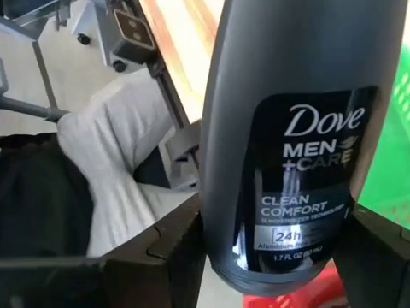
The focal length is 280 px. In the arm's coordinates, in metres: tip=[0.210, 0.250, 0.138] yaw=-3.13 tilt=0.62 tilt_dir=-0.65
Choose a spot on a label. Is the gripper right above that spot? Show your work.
Label: pixel (310, 172)
Where the gripper would land: (269, 202)
Error right in the picture ≈ 0.026 m
Error up in the picture ≈ 0.015 m
Picture right, in the arm's axes = (cos(yaw), sin(yaw)) = (cos(-3.13), sin(-3.13)) = (-1.000, -0.012)
Picture up, in the arm's axes = (-sin(yaw), cos(yaw)) = (0.012, -1.000)
Move = error right · picture right + error up · picture up = 0.026 · (-1.000, -0.012) + 0.015 · (0.012, -1.000) = (-0.026, -0.015) m
Target = tip + move = (0.210, 0.250) + (-0.026, -0.015) = (0.184, 0.235) m
Length of the move = √((-0.026)² + (-0.015)²) = 0.030 m
Lined up (within 0.02 m)? 0.030 ≥ 0.02, so no
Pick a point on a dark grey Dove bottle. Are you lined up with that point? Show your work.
Dark grey Dove bottle: pixel (298, 129)
Where the gripper would land: (269, 202)
Error right in the picture ≈ 0.025 m
Error up in the picture ≈ 0.025 m
Picture right, in the arm's axes = (cos(yaw), sin(yaw)) = (cos(-3.13), sin(-3.13)) = (-1.000, -0.012)
Picture up, in the arm's axes = (-sin(yaw), cos(yaw)) = (0.012, -1.000)
Move = error right · picture right + error up · picture up = 0.025 · (-1.000, -0.012) + 0.025 · (0.012, -1.000) = (-0.025, -0.025) m
Target = tip + move = (0.210, 0.250) + (-0.025, -0.025) = (0.185, 0.225) m
Length of the move = √((-0.025)² + (-0.025)²) = 0.035 m
Lined up (within 0.02 m)? 0.035 ≥ 0.02, so no
